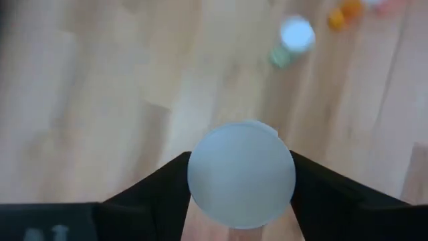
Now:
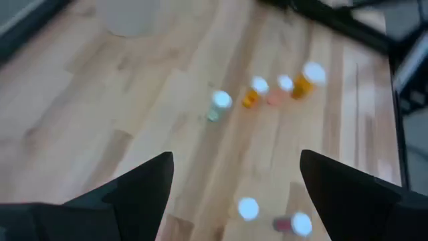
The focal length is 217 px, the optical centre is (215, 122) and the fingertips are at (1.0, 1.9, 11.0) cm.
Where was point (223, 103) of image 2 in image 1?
[297, 43]
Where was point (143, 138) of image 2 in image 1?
[185, 109]
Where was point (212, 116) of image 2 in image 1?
[280, 59]
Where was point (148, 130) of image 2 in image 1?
[188, 97]
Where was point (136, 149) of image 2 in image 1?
[179, 124]
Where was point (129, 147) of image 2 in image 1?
[170, 123]
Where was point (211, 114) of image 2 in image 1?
[278, 55]
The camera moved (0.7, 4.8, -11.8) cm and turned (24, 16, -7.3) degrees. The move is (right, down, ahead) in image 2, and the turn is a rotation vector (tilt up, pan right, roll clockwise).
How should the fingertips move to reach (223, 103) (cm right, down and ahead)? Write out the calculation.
Same point in image 1: (297, 43)
Lens distortion: small
Corrected for the turn = (297, 43) rotated by (-24, -16, 7.3) degrees = (233, 145)
Shift in y = 145 - 103 = 42 px
Pixels from centre = 145 - 122 = 23 px
Depth = (focal length * move down - pixels from centre * move ahead) / shift = (217 * 4.8 - 23 * (-11.8)) / 42 = (1041.6 - (-271.4)) / 42 = 1313 / 42 = 31.3 cm
Right of the camera ~ 1.0 cm
Down from the camera ~ -2.8 cm
Offset = (right, down, depth) - fingertips = (1.0, -2.8, 31.3) - (1.0, 1.9, 11.0) = (0.0, -4.7, 20.3) cm
Would closing now pinch that exact spot? no
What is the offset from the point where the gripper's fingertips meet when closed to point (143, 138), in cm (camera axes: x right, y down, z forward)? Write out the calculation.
Same point in image 1: (185, 109)
Lens distortion: small
Corrected for the turn = (185, 109) rotated by (-24, -16, 7.3) degrees = (110, 198)
Shift in y = 198 - 138 = 60 px
Pixels from centre = 198 - 122 = 76 px
Depth = (focal length * move down - pixels from centre * move ahead) / shift = (217 * 4.8 - 76 * (-11.8)) / 60 = (1041.6 - (-896.8)) / 60 = 1938.4 / 60 = 32.3 cm
Right of the camera = (x - centre x) * depth / focal length = (143 - 215) * 32.3 / 217 = -10.7 cm
Down from the camera = (y - centre y) * depth / focal length = (138 - 122) * 32.3 / 217 = 2.4 cm
Offset = (right, down, depth) - fingertips = (-10.7, 2.4, 32.3) - (1.0, 1.9, 11.0) = (-11.7, 0.5, 21.3) cm
Would closing now pinch that exact spot? no
